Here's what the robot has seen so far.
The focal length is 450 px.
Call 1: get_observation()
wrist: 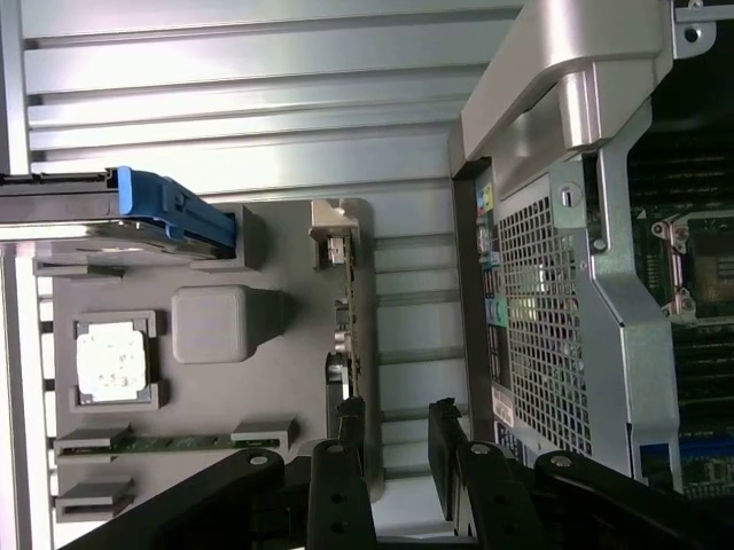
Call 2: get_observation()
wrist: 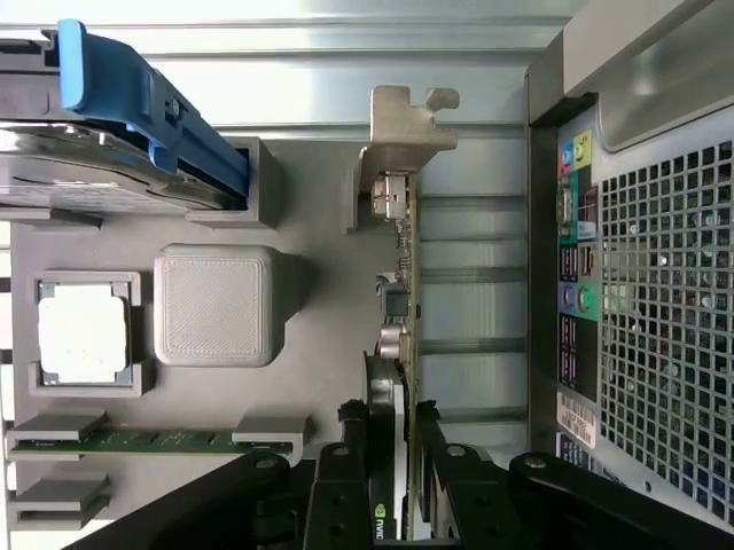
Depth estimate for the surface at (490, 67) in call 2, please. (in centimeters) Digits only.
24.4
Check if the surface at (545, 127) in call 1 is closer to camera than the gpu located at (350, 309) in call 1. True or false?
True.
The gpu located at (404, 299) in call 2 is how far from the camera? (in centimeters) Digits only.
15.7
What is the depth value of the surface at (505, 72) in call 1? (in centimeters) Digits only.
18.9
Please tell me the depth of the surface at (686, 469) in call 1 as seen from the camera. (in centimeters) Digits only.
29.5
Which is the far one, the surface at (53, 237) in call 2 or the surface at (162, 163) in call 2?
surface at (53, 237) in call 2
